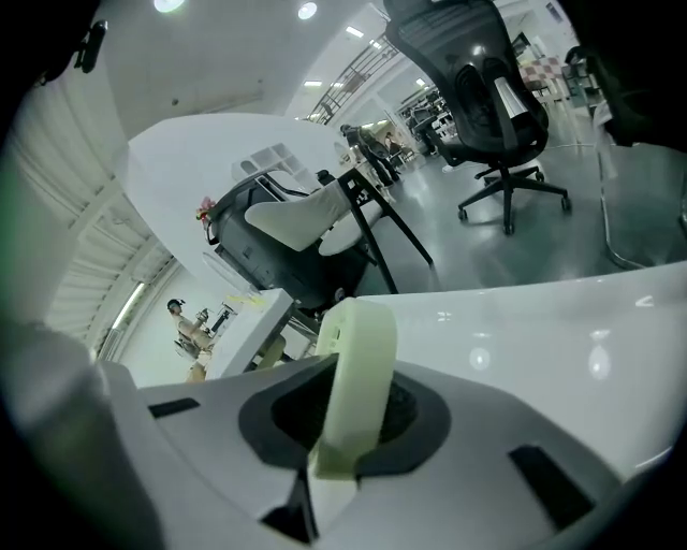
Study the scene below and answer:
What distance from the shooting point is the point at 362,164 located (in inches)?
121.21

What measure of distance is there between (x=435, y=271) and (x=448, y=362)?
2.665ft

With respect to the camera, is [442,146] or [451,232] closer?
[442,146]

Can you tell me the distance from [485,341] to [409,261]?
3.246 feet

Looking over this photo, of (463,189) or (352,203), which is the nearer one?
(352,203)

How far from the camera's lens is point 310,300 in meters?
1.026

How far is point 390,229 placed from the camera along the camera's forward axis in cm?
158.1

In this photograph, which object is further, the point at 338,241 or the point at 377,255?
the point at 338,241

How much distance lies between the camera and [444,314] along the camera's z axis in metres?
0.119

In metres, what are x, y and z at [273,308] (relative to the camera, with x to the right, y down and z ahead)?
(-0.227, 0.106, 0.459)

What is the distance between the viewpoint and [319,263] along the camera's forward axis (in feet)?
3.312

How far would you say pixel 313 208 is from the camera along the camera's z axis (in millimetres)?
529

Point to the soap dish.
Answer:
(356, 372)

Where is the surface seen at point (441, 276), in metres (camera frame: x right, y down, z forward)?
(0.472, 0.014, 0.750)

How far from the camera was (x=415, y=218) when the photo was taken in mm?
1386

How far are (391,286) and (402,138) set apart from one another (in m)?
5.292

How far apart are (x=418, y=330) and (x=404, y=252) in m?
1.074

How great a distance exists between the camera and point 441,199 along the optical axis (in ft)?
4.269
